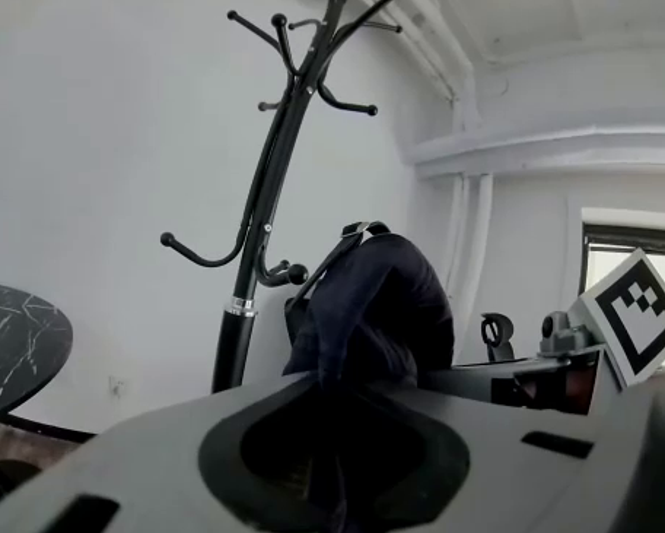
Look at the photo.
What's the z-distance of point (x=238, y=145) from the camera, in millimeters? Digits only.
=> 829
Estimate depth: point (x=337, y=110). Give it in millimeters. Digits only.
=> 1105
Quick one: depth of point (x=492, y=100), in millimeters? Digits only.
=> 1179
Is it more than 700 mm from the camera to point (x=328, y=116)? True or false?
=> True.
In terms of distance to the camera, which is greater: point (x=404, y=116) or point (x=353, y=311)?
=> point (x=404, y=116)
